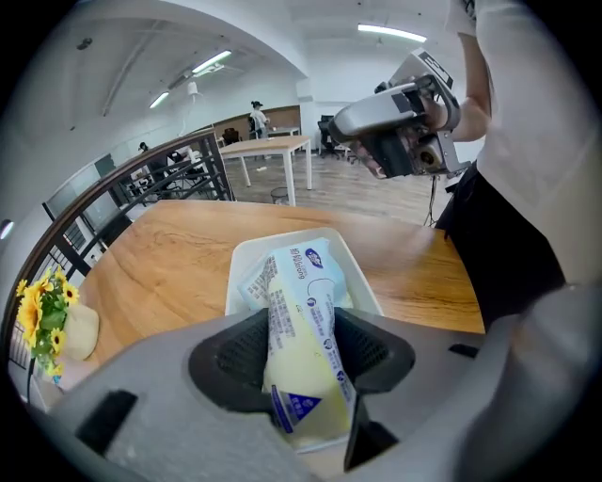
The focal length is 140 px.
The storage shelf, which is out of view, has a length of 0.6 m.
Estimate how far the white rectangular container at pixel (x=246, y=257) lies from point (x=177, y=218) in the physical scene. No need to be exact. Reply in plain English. About 35 centimeters, straight-line.
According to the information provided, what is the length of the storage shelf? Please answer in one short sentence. The storage shelf has a length of 0.6 m.
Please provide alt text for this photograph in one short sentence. A gripper holds a soft, pale blue and yellow packet over a white tray in a spacious indoor room.
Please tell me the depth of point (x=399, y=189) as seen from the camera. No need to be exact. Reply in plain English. Looks like 200 centimeters.
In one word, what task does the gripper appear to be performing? Grasping
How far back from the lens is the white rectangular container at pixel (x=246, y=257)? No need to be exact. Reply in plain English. Somewhere near 15 centimeters.
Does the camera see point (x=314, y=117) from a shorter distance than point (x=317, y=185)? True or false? False.
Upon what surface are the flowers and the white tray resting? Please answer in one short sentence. They are resting on a wooden tabletop.
